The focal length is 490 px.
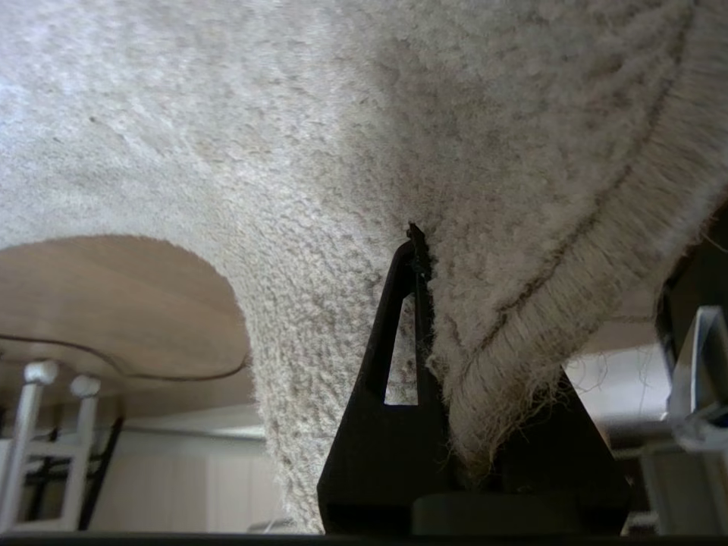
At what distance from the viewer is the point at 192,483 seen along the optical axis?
2.21 meters

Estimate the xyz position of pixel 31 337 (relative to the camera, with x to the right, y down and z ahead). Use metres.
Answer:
(-0.560, 0.109, 0.874)

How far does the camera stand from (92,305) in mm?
742

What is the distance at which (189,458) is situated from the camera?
2223 mm

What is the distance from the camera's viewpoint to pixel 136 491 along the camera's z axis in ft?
6.59

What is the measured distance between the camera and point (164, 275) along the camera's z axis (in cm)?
65.0

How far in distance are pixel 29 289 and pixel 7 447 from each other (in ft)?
1.45

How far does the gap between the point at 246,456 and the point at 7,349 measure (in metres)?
1.71

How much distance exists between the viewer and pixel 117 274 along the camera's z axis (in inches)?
25.22

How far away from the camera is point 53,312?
76.5 cm

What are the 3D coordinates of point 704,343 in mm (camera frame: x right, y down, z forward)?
(401, 84, 544)

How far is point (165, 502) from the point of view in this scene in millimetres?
2090

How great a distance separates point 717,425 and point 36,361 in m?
1.14

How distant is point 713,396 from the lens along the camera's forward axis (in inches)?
19.53

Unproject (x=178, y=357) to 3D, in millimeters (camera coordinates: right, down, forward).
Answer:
(-378, 174, 1041)

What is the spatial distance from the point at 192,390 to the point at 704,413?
1206 millimetres

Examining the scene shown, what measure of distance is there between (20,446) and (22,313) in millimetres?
340
